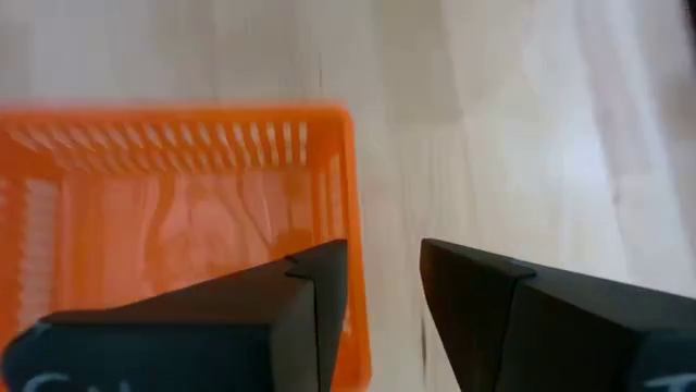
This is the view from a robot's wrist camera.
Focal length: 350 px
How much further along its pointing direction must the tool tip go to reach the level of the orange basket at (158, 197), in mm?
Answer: Approximately 68 millimetres
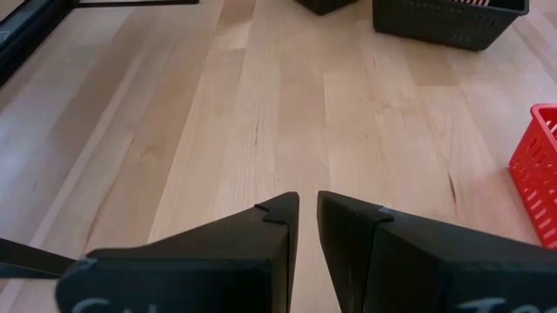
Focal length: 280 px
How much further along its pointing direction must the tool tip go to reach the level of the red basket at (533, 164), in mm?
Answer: Approximately 89 millimetres
